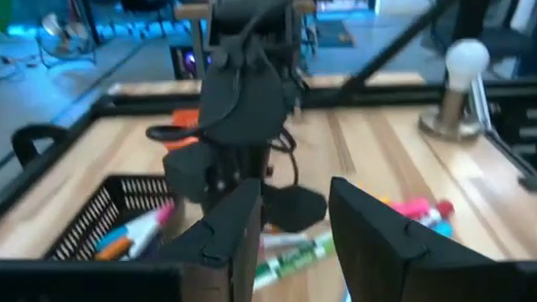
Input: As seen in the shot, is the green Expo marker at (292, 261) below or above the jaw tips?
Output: below
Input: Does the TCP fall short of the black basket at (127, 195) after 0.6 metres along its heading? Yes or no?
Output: no
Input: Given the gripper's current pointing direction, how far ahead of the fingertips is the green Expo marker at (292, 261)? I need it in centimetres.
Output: approx. 19.1 centimetres
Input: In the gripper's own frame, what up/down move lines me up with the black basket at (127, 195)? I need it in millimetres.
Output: down by 163 millimetres
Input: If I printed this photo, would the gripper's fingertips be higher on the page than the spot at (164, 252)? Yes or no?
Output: yes
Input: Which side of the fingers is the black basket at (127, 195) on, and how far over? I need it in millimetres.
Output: left by 191 millimetres
